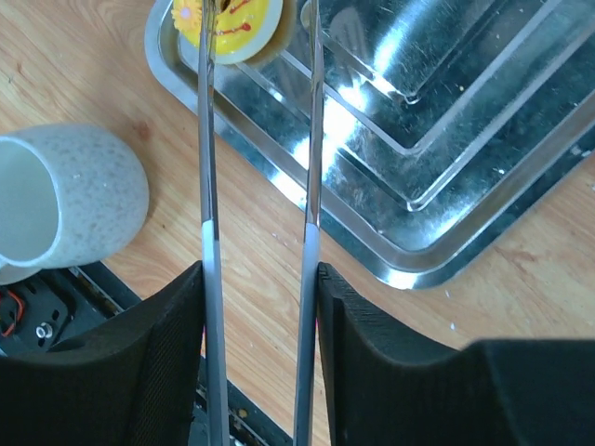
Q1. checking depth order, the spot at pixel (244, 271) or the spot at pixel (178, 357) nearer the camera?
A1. The spot at pixel (178, 357).

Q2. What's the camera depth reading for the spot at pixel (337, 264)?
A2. Approx. 10.5in.

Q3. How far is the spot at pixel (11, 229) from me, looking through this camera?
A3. Approx. 9.9in.

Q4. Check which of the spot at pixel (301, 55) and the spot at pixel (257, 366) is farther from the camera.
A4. The spot at pixel (257, 366).

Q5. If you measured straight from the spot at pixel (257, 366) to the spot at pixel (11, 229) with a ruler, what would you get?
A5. Approx. 7.6in.

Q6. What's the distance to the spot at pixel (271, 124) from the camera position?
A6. Approx. 10.3in.

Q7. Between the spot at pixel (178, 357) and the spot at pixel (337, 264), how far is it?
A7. Approx. 6.9in.

